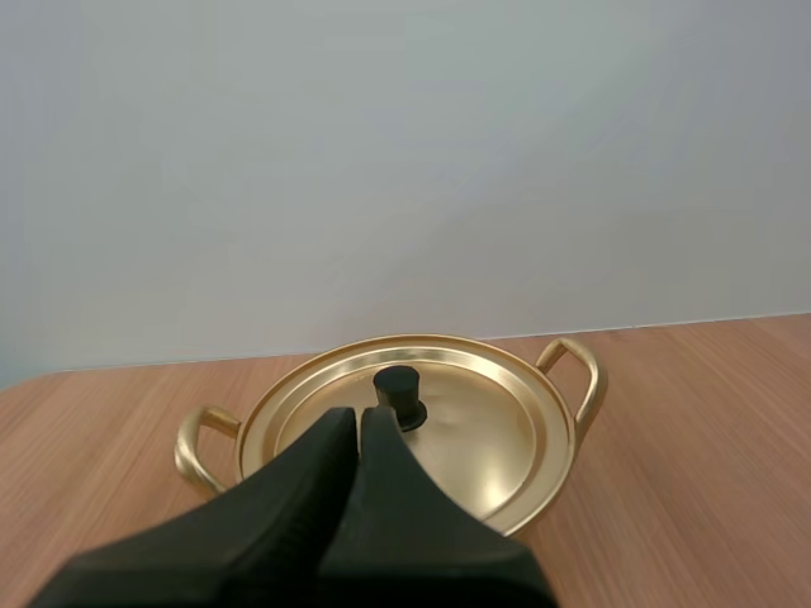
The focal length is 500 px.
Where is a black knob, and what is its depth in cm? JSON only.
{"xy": [397, 393], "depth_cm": 24.0}
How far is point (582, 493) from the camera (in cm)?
28.9
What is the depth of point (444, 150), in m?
0.37
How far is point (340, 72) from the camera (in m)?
0.34
